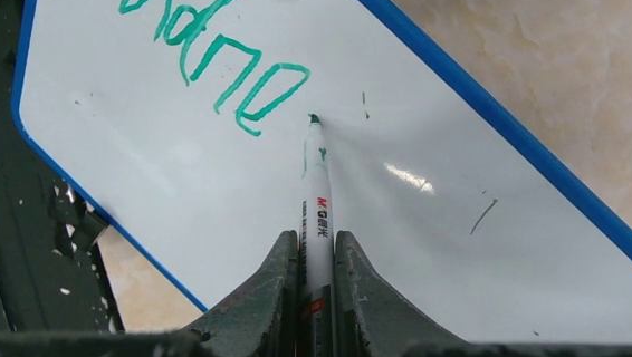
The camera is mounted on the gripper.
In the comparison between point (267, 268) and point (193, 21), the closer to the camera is point (267, 268).
